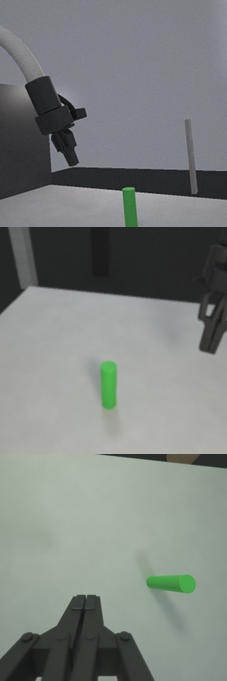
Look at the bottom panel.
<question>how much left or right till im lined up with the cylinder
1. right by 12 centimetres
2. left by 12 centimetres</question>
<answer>1.</answer>
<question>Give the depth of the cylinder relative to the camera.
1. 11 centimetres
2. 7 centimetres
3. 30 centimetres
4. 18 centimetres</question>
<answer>4.</answer>
